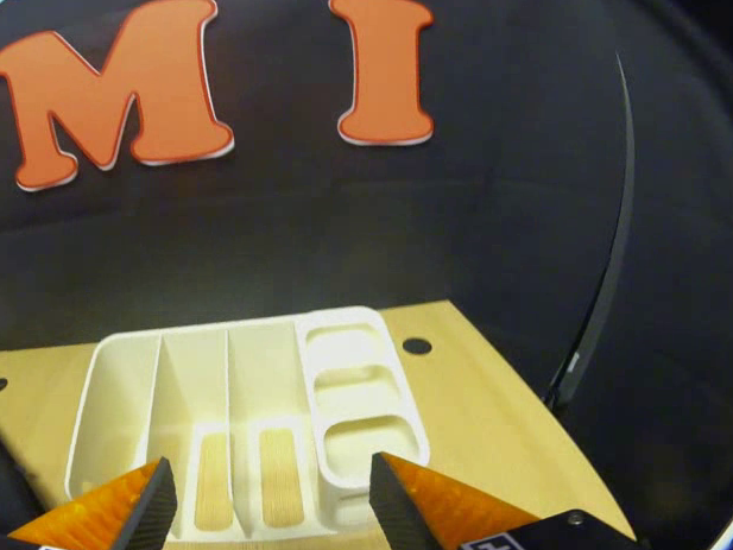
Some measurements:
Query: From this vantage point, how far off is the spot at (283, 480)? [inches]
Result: approximately 14.4 in
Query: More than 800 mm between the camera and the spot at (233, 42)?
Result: no
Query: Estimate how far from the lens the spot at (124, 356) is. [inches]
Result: approximately 13.8 in
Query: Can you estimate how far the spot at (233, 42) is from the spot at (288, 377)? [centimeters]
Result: approximately 45.3 cm
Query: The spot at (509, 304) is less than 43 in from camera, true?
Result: yes
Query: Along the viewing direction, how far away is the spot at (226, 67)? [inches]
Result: approximately 14.2 in
